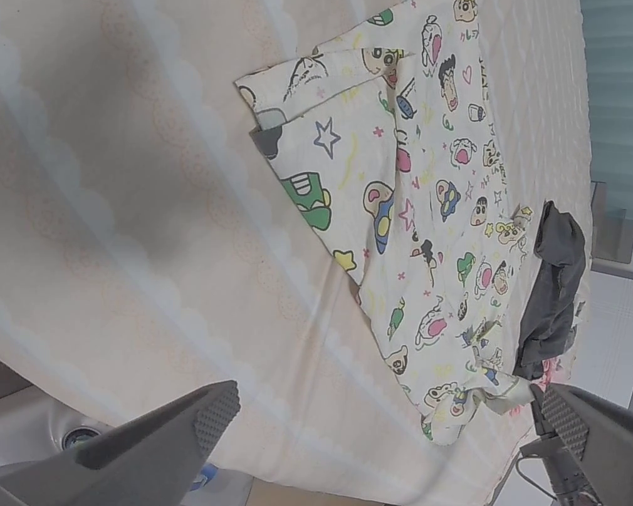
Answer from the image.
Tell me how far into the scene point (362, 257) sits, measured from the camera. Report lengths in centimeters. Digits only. 25.8
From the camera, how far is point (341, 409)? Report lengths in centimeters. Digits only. 31.1
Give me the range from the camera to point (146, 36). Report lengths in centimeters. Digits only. 14.5
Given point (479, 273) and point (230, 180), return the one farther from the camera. point (479, 273)
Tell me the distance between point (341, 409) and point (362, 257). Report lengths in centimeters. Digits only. 16.3
